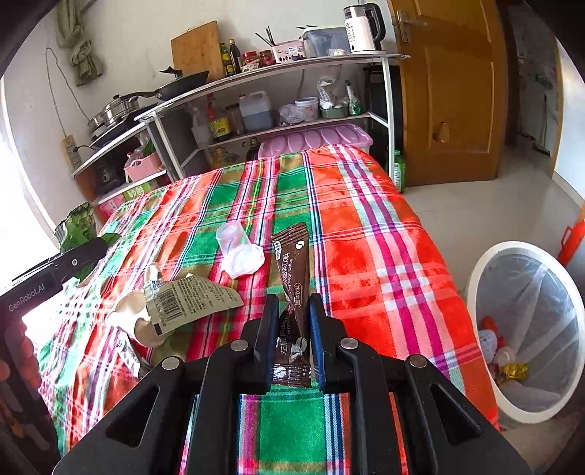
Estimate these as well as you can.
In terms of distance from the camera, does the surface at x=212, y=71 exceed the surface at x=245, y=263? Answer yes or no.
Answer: yes
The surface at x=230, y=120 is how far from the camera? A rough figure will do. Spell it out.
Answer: one hundred five centimetres
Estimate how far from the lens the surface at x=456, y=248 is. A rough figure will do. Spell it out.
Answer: seventy-six centimetres
